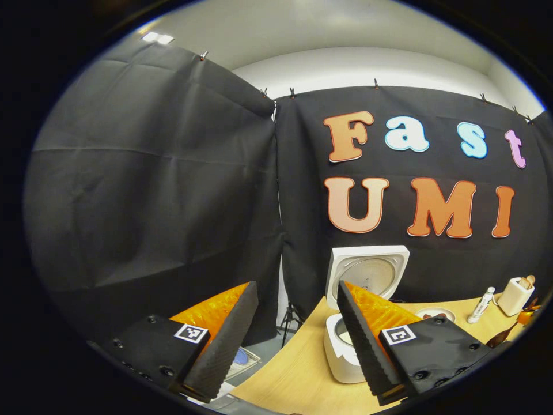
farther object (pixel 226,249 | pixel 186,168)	pixel 226,249
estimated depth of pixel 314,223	99.2 centimetres
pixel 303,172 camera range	101.9 centimetres
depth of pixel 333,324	42.0 centimetres
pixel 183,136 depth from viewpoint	58.5 centimetres
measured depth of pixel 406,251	39.1 centimetres
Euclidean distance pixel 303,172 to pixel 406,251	74.9 centimetres
